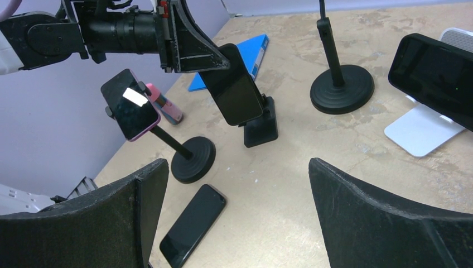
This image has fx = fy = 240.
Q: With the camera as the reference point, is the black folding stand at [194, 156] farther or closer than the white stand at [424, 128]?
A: farther
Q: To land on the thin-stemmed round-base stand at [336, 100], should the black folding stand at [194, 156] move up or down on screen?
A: up
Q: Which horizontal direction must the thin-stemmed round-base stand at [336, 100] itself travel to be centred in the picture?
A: left
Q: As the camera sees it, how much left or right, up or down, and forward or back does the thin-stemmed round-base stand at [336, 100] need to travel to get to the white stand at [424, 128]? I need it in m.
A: 0.092 meters right; 0.054 meters down; 0.090 meters back
